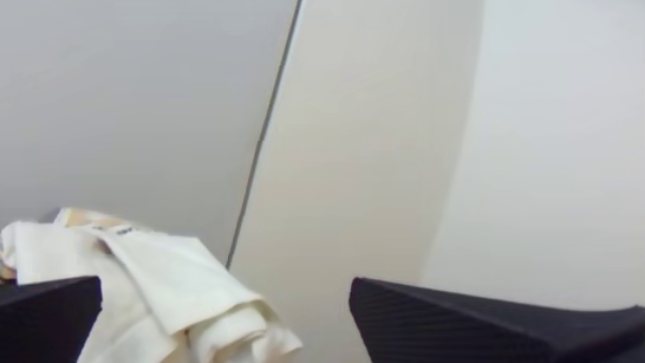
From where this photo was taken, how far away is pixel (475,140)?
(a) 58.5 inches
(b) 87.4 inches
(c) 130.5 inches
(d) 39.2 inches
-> a
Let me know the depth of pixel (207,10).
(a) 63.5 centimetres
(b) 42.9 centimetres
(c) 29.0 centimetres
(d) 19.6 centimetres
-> a
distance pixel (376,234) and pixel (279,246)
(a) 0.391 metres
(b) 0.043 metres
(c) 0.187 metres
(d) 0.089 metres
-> a
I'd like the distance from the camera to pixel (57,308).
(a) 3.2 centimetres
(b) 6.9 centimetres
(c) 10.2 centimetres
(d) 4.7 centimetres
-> b
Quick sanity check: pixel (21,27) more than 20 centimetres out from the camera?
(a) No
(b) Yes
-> b
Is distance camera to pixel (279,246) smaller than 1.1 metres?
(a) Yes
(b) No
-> a
